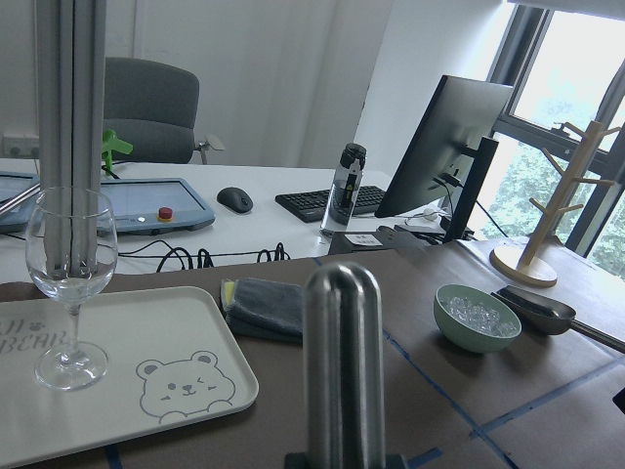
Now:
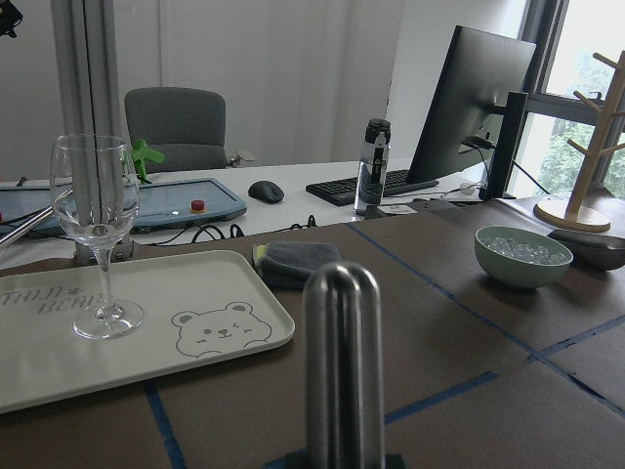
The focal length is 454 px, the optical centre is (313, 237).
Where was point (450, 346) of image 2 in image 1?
[402, 416]
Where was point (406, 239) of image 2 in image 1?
hidden
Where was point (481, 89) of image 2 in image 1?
[458, 131]
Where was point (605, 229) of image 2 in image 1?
[552, 284]
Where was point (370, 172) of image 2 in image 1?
[341, 195]
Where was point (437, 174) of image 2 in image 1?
[405, 206]
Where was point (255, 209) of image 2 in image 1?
[223, 218]
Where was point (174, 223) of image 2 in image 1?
[139, 230]
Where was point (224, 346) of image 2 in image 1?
[187, 406]
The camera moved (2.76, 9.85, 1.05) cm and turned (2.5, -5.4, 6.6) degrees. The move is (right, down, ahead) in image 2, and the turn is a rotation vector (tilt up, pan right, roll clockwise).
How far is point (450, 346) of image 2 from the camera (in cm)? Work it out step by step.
In image 1: (402, 416)
Lens distortion: small
With the camera's turn undone = (402, 416) rotated by (-2.5, 5.4, -6.6) degrees = (472, 430)
Disparity in y = 430 - 346 = 84 px
Pixels from centre = 430 - 237 = 193 px
Depth = (focal length × move down - pixels from centre × move ahead) / disparity = (454 × 9.85 - 193 × 1.05) / 84 = (4471.9 - 202.65) / 84 = 4269.25 / 84 = 50.8 cm
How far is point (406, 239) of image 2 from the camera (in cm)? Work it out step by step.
In image 1: hidden, so can't triangulate
Depth ≈ 78.9 cm
